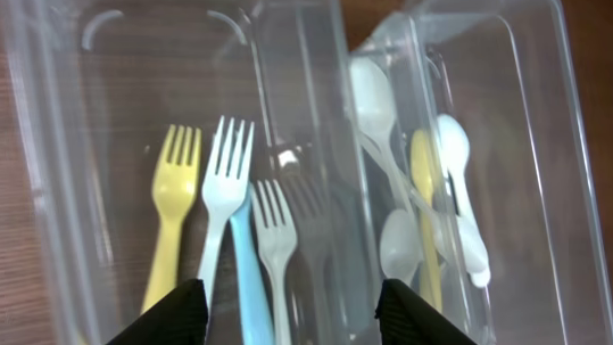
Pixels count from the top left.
Distance the end effector must still advance to come level with the yellow spoon located at (421, 153) in inches? 8.3 inches
How far do I need to slide sideways to line up with the yellow spoon located at (421, 153) in inches? right by 4.1 inches
